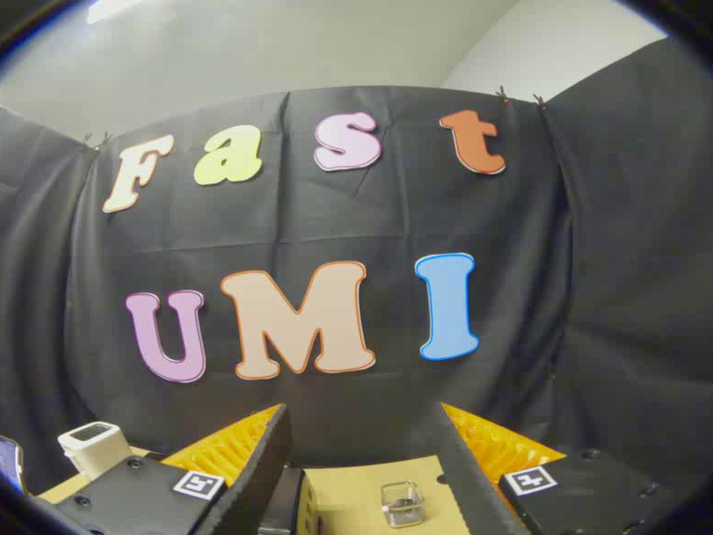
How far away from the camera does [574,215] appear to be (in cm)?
73.8

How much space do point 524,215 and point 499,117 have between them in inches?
17.50

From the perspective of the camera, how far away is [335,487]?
1.759ft

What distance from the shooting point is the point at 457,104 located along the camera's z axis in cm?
85.4

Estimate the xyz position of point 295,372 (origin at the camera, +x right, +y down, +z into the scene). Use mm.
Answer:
(-157, 299, 702)

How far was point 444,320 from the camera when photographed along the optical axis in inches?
28.67

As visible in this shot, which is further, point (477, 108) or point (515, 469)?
point (477, 108)

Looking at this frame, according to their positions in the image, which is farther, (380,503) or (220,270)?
(220,270)

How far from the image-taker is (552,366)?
74.8cm

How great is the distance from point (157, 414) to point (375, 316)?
30.59 inches

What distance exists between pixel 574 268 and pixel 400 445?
0.78m

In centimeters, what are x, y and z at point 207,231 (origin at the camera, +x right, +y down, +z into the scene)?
(-41.4, -12.2, 75.8)

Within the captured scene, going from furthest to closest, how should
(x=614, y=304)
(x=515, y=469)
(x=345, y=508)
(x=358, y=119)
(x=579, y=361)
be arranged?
1. (x=358, y=119)
2. (x=579, y=361)
3. (x=614, y=304)
4. (x=345, y=508)
5. (x=515, y=469)

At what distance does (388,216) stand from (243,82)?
205.7 cm

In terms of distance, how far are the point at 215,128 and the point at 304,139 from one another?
0.33 metres

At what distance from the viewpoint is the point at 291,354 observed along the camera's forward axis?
0.70 meters

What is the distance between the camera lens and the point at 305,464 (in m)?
0.66

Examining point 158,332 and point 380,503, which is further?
point 158,332

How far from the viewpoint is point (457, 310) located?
732mm

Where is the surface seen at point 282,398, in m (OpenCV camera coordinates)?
(-0.196, 0.385, 0.690)

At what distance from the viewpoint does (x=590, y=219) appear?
0.67m

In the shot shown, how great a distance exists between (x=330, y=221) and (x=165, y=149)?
0.69 m

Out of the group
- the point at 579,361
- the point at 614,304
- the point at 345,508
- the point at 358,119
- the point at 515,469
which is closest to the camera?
the point at 515,469
